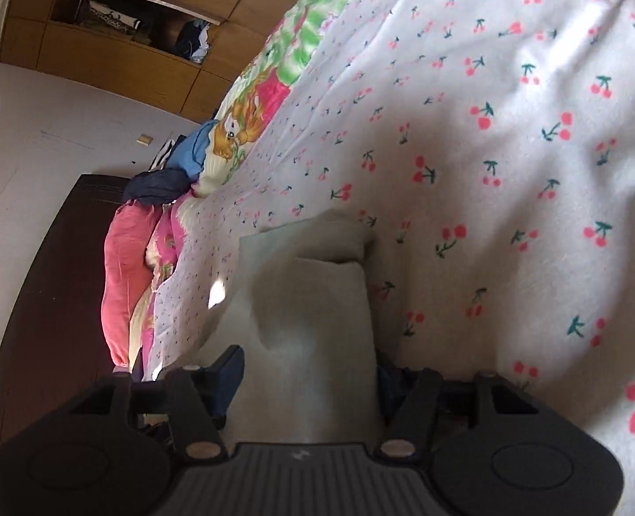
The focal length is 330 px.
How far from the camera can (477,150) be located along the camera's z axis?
140 mm

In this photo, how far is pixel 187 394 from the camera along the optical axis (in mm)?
75

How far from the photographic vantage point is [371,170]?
200 millimetres

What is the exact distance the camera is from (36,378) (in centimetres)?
76.8

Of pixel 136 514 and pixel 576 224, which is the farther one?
pixel 576 224

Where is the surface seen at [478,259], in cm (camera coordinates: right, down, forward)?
(6.8, 0.0, 12.8)

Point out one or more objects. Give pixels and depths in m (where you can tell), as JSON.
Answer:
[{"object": "pants", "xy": [317, 313]}, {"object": "dark headboard", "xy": [47, 296], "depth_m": 0.947}]

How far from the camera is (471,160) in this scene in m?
0.14

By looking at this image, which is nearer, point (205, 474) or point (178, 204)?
point (205, 474)

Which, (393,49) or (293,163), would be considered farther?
(293,163)

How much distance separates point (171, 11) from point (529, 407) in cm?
266.1

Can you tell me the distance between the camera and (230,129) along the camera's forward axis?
72.3 cm

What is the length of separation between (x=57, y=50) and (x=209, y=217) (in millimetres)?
2470

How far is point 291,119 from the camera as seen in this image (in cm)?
37.1

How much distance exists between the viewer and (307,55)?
1.453 ft

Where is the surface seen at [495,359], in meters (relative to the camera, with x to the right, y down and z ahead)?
(0.065, 0.035, 0.102)

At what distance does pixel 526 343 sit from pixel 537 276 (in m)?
0.03

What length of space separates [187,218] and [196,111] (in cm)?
187.0
